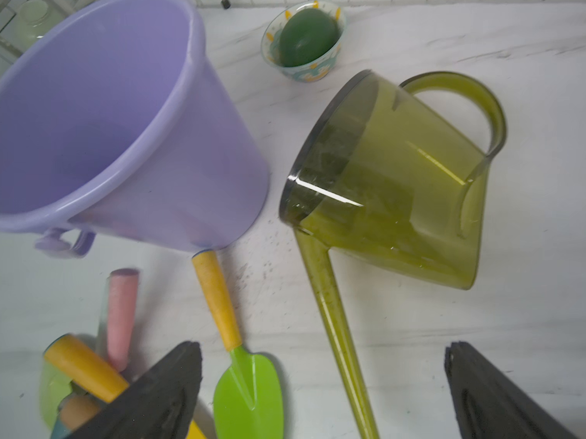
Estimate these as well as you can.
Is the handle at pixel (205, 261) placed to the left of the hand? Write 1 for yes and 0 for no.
1
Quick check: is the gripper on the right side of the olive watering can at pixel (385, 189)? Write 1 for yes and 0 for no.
0
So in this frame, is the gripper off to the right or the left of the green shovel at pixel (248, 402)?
right
